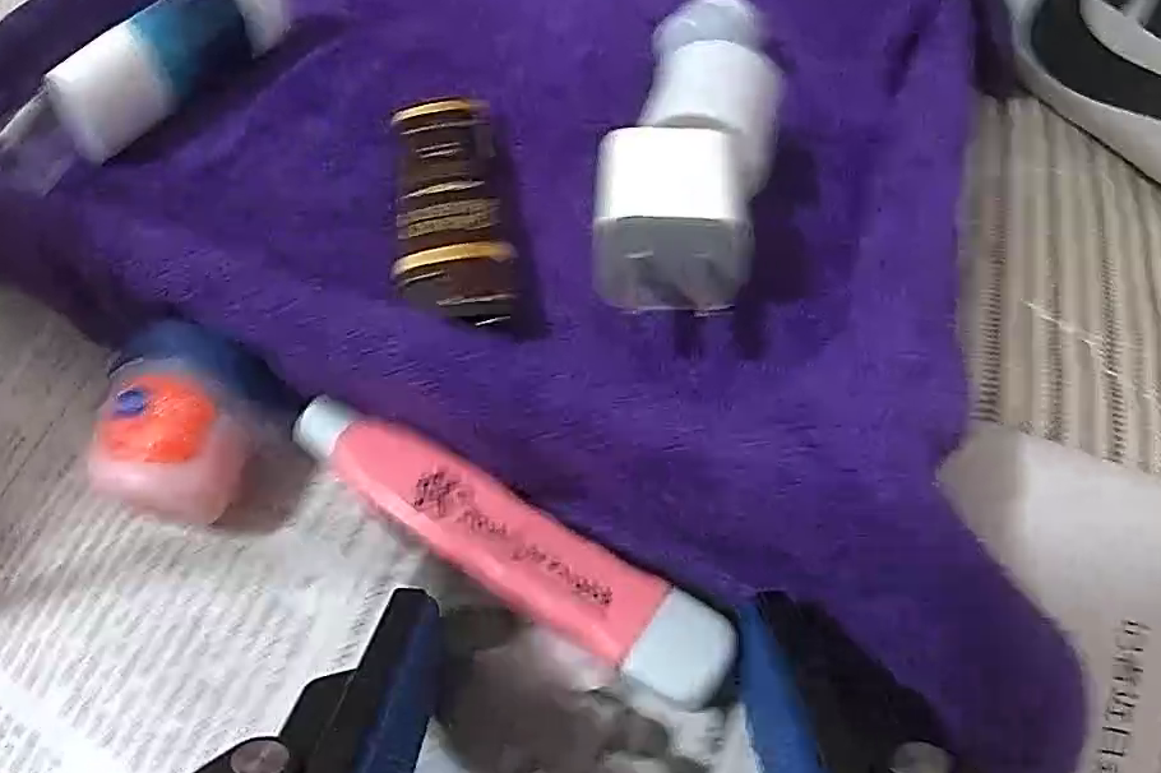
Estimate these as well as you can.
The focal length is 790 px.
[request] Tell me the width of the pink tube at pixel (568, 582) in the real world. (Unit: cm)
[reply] 1.5 cm
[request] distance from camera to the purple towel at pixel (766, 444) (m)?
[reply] 0.101 m
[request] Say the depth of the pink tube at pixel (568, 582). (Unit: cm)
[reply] 12.0 cm
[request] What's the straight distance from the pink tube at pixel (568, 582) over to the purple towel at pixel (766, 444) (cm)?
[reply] 3.9 cm
